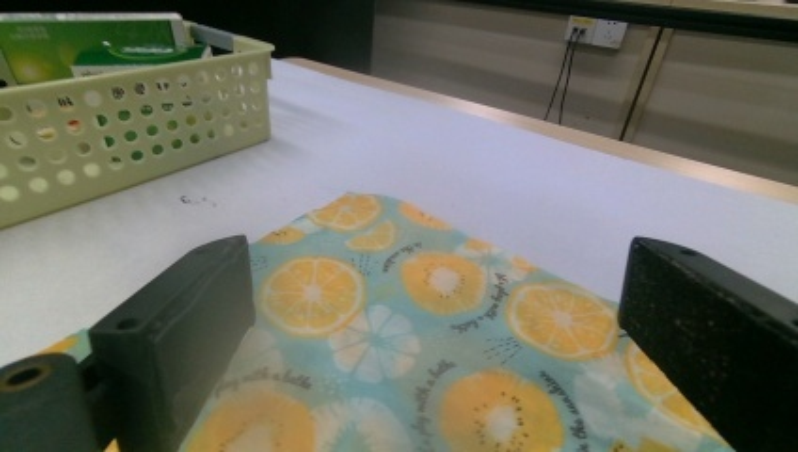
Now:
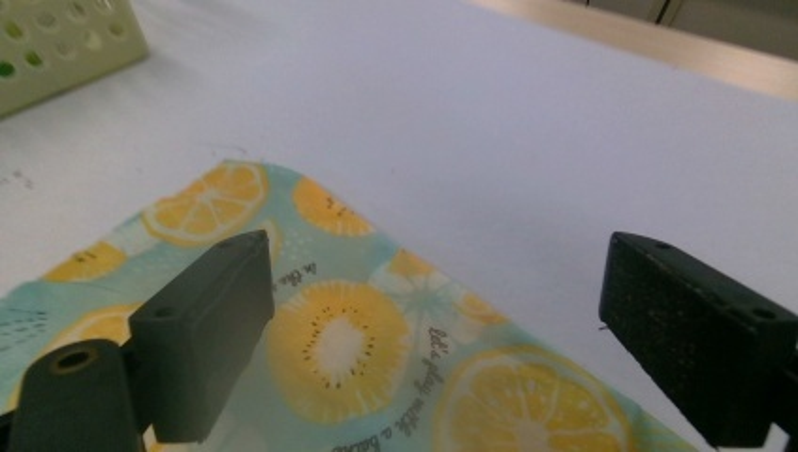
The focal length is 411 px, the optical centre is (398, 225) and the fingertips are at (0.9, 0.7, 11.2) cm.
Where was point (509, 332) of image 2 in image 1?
[542, 275]
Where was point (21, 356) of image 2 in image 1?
[258, 277]
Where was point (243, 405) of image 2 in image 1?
[394, 304]
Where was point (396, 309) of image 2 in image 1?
[473, 264]
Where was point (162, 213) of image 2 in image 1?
[320, 215]
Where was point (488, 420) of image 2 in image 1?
[536, 311]
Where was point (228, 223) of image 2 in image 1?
[363, 220]
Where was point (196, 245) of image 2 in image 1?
[346, 231]
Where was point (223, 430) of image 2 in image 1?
[383, 315]
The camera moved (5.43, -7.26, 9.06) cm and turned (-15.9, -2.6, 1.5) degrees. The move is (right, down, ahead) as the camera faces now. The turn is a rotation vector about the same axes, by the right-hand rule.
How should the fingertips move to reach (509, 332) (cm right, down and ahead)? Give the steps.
In image 1: (542, 275)
Lens distortion: small
Without the rotation = (542, 275) rotated by (15.9, 2.6, -1.5) degrees = (564, 156)
Parallax in y = 156 - 332 = -176 px
Pixels from centre = 156 - 225 = -69 px
Depth = (focal length × move down - pixels from centre × move ahead) / parallax = (411 × (-7.26) - (-69) × 9.06) / (-176) = (-2983.86 - (-625.14)) / (-176) = -2358.72 / (-176) = 13.4 cm
Right of the camera = (x - centre x) × depth / focal length = (509 - 398) × 13.4 / 411 = 3.6 cm
Down from the camera = (y - centre y) × depth / focal length = (332 - 225) × 13.4 / 411 = 3.5 cm
From the fingertips = (right, down, depth) - fingertips = (3.6, 3.5, 13.4) - (0.9, 0.7, 11.2) = (2.7, 2.8, 2.2) cm
Is that point where the fingertips would close? no
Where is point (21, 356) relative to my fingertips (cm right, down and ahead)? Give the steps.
In image 1: (258, 277)
Lens distortion: small
Without the rotation = (258, 277) rotated by (15.9, 2.6, -1.5) degrees = (278, 166)
Parallax in x = 278 - 21 = 257 px
Pixels from centre = 278 - 398 = -120 px
Depth = (focal length × move right - pixels from centre × move ahead) / parallax = (411 × 5.43 - (-120) × 9.06) / 257 = (2231.73 - (-1087.2)) / 257 = 3318.93 / 257 = 12.9 cm
Right of the camera = (x - centre x) × depth / focal length = (21 - 398) × 12.9 / 411 = -11.8 cm
Down from the camera = (y - centre y) × depth / focal length = (356 - 225) × 12.9 / 411 = 4.1 cm
From the fingertips = (right, down, depth) - fingertips = (-11.8, 4.1, 12.9) - (0.9, 0.7, 11.2) = (-12.7, 3.4, 1.7) cm
Is that point where the fingertips would close? no
